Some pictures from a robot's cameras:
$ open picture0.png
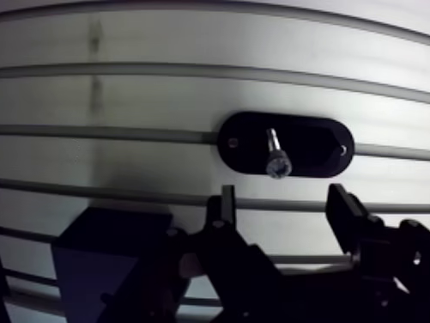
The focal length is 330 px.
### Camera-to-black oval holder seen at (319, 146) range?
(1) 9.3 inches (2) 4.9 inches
1

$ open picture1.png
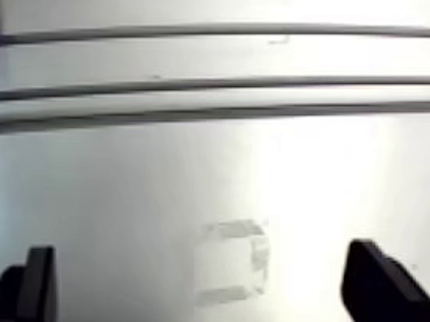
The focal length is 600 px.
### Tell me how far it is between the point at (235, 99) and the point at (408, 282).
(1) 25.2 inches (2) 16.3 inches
2

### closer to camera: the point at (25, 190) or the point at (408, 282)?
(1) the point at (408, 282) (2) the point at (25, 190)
1

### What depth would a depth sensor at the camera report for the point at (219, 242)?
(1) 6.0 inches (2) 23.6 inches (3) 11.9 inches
2

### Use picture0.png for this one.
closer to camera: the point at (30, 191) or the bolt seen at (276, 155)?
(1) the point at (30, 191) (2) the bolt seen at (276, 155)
2

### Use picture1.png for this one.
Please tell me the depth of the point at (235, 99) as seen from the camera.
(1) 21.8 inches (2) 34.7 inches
1

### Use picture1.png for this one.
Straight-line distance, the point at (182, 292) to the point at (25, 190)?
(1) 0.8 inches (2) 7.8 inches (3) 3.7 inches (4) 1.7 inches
2

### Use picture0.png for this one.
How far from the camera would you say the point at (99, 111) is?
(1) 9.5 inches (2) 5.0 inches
1

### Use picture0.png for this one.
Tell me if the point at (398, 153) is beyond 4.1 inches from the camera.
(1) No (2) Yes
2

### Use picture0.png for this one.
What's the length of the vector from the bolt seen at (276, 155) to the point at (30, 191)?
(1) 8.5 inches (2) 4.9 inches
1

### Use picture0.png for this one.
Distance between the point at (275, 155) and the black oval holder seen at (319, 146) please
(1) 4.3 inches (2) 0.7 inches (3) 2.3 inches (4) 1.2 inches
3

